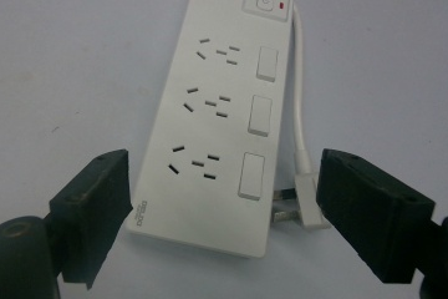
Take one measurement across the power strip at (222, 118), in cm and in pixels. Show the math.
True size: about 8.5 cm
Opposite edges: (159, 105), (279, 131)
Size in the image = sqrt((279 - 159)^2 + (131 - 105)^2) = 123 px
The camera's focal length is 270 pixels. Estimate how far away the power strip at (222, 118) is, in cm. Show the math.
Depth = focal length * true size / size in the image = 270 * 8.5 / 123 = 18.7 cm
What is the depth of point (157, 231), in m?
0.16
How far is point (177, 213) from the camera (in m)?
0.16
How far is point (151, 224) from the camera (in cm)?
15.9
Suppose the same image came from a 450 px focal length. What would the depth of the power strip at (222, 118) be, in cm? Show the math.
Depth = focal length * true size / size in the image = 450 * 8.5 / 123 = 31.1 cm
